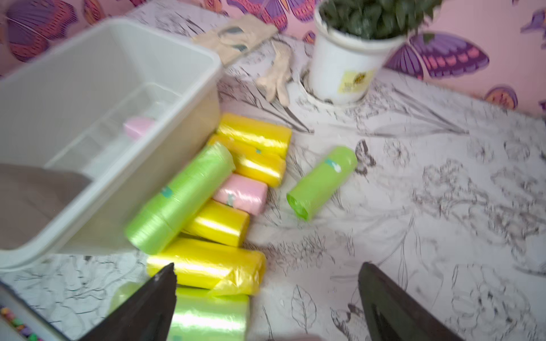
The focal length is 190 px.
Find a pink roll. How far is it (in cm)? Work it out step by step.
Position in the image: (243, 192)
Edges: (236, 208), (247, 178)
Apparent size = √((247 - 236)² + (208 - 178)²) = 32 px
True size ≈ 4.5 cm
Depth = focal length × true size / apparent size = 190 × 4.5 / 32 = 26.7 cm
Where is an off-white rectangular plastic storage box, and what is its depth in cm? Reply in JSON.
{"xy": [124, 71], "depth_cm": 33.1}
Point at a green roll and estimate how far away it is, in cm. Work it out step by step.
Position in the image: (315, 188)
Edges: (294, 211), (352, 150)
Apparent size = √((352 - 294)² + (211 - 150)²) = 84 px
True size ≈ 13.6 cm
Depth = focal length × true size / apparent size = 190 × 13.6 / 84 = 30.8 cm
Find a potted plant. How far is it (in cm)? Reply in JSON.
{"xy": [363, 29], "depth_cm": 29.6}
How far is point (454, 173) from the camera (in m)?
0.36
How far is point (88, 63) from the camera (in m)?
0.29
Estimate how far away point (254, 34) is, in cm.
52.2
